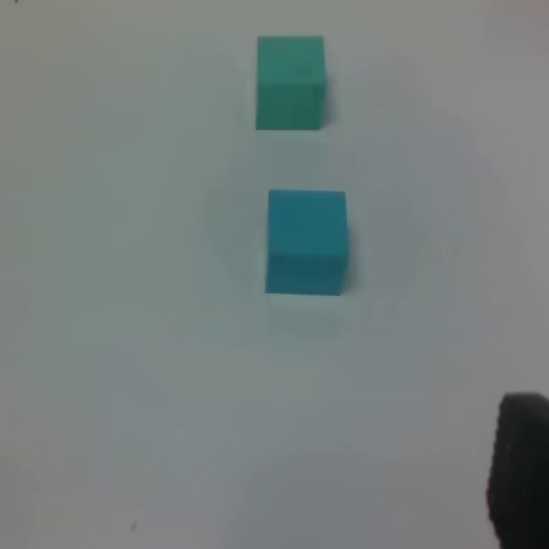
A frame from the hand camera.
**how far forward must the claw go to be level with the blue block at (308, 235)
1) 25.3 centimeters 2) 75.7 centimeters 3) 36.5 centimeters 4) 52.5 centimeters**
1

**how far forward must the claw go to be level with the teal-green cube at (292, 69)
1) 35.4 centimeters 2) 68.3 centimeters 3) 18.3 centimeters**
1

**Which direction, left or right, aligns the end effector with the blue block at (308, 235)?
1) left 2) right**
2

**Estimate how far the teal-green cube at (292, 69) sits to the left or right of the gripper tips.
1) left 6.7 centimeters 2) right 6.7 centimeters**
2

